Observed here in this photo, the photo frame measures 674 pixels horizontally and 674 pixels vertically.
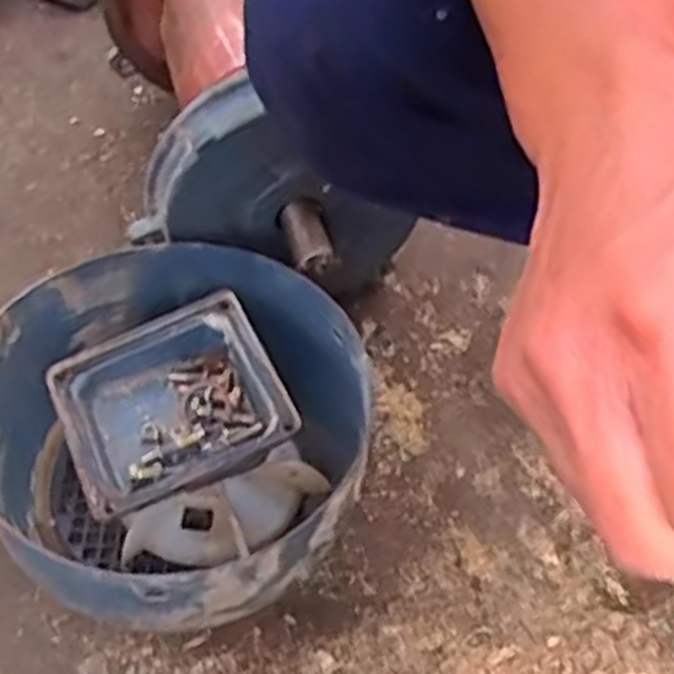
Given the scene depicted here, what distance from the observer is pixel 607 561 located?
529 millimetres

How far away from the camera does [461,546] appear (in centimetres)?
53.2

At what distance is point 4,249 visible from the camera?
0.67 meters

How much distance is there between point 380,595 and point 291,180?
25.3cm

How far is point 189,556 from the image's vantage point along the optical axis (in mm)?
505

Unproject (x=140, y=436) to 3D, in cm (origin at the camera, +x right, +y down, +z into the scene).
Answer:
(-11.8, 6.0, 52.5)

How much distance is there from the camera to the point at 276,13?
0.36m

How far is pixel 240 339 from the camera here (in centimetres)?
53.0

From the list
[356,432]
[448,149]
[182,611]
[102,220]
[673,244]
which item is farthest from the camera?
[102,220]

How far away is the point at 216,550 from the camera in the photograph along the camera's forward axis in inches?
20.02

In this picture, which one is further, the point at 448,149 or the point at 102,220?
the point at 102,220

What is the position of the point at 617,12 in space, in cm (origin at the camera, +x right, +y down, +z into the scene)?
(6.7, -7.8, 22.5)

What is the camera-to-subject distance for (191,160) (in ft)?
1.72

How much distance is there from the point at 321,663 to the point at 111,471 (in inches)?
6.29

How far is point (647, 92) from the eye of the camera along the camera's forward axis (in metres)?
0.21

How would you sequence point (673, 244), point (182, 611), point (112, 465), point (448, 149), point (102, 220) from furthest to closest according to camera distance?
point (102, 220)
point (112, 465)
point (182, 611)
point (448, 149)
point (673, 244)

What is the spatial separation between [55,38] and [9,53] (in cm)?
4.5

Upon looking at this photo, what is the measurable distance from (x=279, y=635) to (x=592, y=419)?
1.130ft

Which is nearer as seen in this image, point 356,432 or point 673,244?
point 673,244

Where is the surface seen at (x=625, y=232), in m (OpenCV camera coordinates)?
(0.060, -0.021, 0.191)

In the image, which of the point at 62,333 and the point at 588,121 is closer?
the point at 588,121

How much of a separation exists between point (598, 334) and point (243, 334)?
361 millimetres

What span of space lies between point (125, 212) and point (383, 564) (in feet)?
1.15
